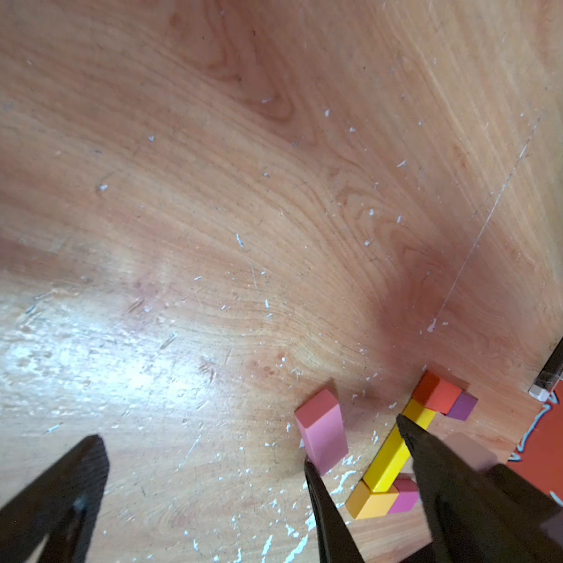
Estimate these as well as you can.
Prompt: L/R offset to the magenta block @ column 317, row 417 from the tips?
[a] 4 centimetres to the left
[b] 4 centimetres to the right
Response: b

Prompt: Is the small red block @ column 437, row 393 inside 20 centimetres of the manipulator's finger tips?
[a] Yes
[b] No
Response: b

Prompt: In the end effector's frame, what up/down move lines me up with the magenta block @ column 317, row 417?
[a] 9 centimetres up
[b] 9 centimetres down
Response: b

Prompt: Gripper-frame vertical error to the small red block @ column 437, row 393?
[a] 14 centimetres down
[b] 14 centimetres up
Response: a

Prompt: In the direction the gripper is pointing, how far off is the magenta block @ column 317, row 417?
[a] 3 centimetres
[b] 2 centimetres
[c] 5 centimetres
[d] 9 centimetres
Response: d

